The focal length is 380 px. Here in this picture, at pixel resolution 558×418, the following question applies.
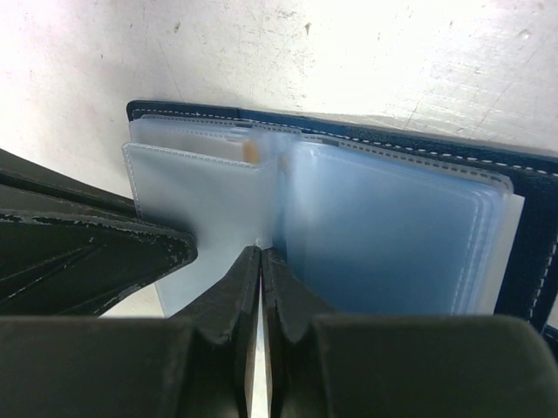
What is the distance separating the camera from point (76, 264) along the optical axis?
12.1cm

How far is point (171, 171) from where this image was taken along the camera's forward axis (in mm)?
139

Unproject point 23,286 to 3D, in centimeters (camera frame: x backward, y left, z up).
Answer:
(-11.4, 7.9, -2.4)

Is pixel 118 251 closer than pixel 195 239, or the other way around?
pixel 118 251

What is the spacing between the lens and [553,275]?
0.098m

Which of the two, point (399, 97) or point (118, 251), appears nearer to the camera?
point (399, 97)

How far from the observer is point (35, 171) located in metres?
0.120

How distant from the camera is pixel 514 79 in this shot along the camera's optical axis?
88mm

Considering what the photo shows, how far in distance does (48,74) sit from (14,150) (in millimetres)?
95

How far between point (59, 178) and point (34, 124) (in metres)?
0.136

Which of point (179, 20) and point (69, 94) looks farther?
point (69, 94)

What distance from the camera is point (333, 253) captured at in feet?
0.393

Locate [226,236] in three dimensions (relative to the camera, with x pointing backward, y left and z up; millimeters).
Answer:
(-145, 20, -11)

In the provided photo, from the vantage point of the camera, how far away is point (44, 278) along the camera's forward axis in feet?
0.383

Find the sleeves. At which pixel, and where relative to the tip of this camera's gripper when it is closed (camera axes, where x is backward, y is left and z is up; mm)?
[390, 226], offset (45, -38, 13)

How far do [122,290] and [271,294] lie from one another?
0.069 metres

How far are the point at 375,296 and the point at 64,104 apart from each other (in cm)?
18.8

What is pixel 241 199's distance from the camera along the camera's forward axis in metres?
0.133
